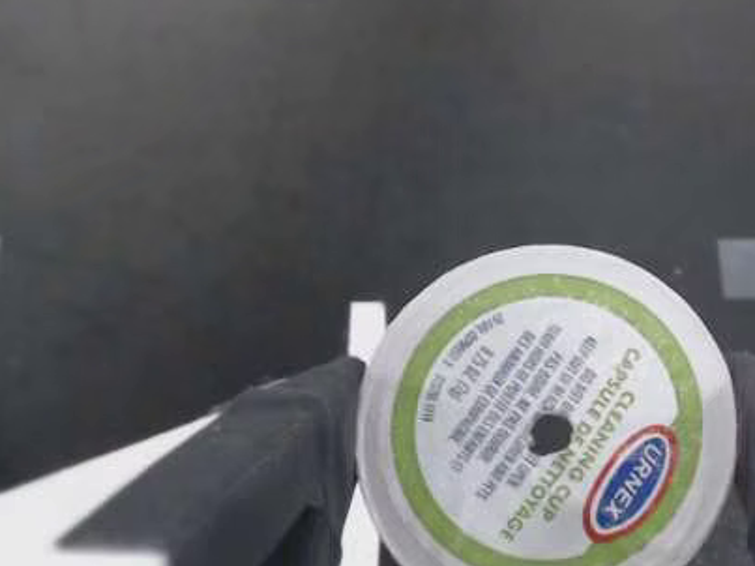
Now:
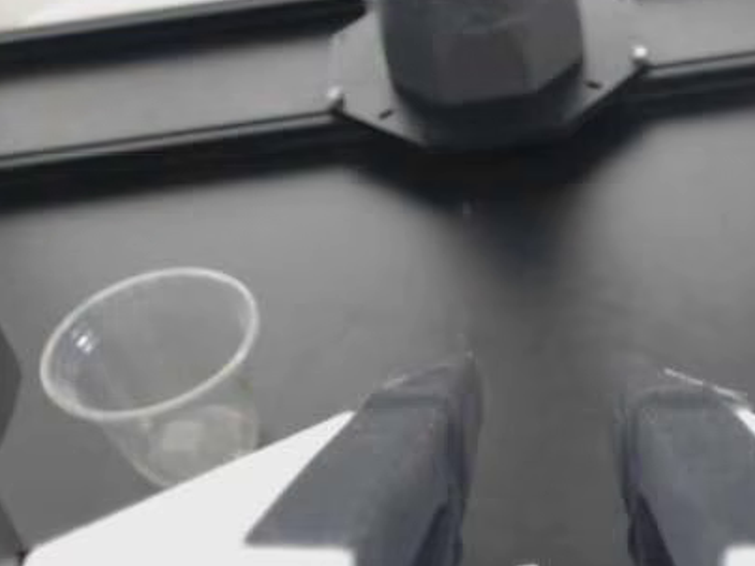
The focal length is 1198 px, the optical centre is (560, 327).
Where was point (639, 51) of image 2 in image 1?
out of view
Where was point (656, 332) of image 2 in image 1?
out of view
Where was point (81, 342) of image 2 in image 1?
out of view
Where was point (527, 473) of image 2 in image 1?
[400, 154]
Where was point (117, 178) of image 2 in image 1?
out of view
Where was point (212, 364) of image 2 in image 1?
out of view
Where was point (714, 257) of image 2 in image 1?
out of view
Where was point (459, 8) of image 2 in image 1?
out of view
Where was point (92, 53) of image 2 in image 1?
out of view
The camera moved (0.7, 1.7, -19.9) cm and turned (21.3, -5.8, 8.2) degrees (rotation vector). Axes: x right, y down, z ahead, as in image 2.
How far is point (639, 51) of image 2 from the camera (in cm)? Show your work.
Match in image 1: out of view, so can't triangulate
Depth by eye ≈ 74.1 cm
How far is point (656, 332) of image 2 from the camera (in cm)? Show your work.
Match in image 1: out of view, so can't triangulate
Depth by eye ≈ 59.1 cm
